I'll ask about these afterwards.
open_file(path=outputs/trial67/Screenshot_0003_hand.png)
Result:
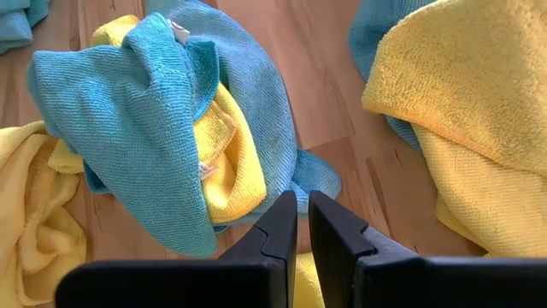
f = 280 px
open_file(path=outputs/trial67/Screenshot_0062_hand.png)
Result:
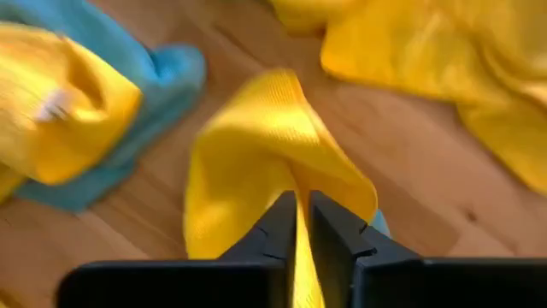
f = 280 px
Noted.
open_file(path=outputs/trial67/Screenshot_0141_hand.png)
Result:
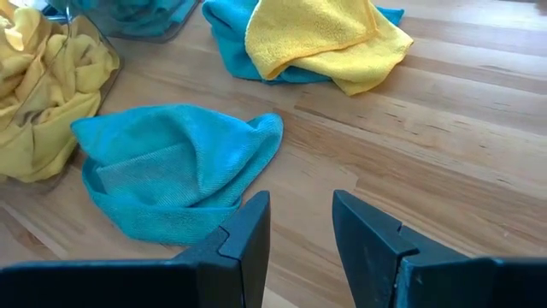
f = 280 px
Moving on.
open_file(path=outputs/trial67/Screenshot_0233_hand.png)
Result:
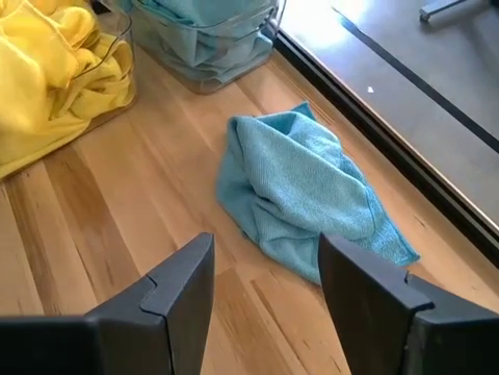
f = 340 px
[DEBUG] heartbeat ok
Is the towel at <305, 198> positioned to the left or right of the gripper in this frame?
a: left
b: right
b: right

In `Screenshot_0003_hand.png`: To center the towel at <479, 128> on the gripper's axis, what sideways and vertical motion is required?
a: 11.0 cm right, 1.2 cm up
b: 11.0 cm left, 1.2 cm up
a: 11.0 cm right, 1.2 cm up

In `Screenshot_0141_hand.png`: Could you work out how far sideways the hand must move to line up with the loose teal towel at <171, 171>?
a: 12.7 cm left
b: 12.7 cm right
a: 12.7 cm left

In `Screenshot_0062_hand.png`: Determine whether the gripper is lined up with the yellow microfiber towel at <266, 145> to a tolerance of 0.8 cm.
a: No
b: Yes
a: No

